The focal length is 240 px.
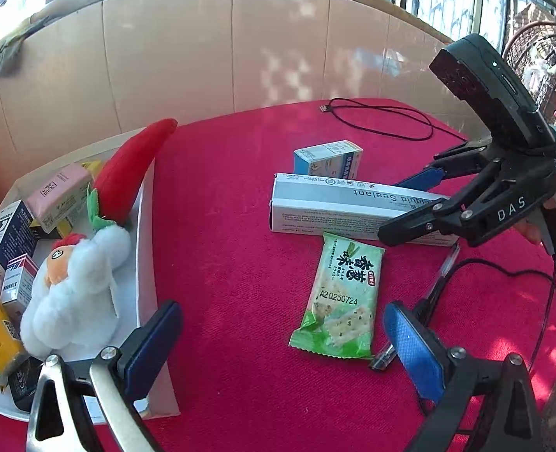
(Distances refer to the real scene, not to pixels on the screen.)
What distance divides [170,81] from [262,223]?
0.283 metres

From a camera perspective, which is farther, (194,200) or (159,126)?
(194,200)

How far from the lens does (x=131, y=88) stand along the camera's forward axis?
10.39 inches

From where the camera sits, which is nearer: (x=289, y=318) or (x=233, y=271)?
(x=289, y=318)

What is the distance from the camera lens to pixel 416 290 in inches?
6.14

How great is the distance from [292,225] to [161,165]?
188mm

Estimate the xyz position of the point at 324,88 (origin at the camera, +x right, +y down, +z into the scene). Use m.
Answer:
(0.097, -0.292, 0.443)

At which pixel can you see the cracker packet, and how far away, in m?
(342,298), 0.141 m

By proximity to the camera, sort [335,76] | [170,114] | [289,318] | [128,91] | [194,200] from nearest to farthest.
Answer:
[289,318] < [194,200] < [128,91] < [170,114] < [335,76]

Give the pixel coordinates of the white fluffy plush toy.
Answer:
(76, 279)

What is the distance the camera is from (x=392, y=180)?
0.832 ft

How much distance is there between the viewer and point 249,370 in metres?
0.120

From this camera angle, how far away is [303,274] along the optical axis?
16.7cm

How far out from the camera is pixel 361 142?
31.5cm

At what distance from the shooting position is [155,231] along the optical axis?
19.1 cm

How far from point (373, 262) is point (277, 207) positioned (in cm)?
8.1

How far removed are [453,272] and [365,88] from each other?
0.502 meters

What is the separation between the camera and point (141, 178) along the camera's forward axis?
0.562ft

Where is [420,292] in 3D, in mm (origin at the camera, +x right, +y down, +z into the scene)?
(108, 50, 155)
